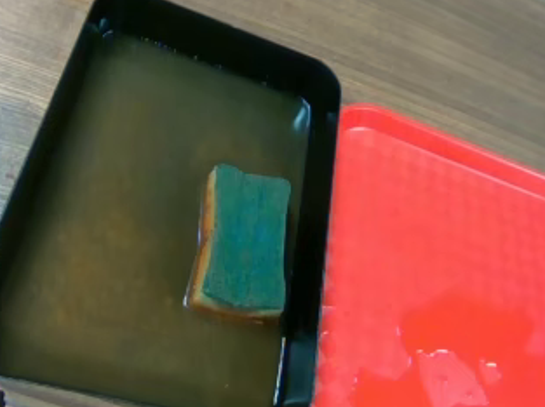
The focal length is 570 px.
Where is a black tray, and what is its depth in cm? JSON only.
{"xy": [68, 315], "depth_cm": 31.7}
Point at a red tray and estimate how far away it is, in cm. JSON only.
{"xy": [502, 277], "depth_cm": 45.5}
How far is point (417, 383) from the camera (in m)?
0.383
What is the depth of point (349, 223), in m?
0.420
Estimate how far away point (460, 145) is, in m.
0.486
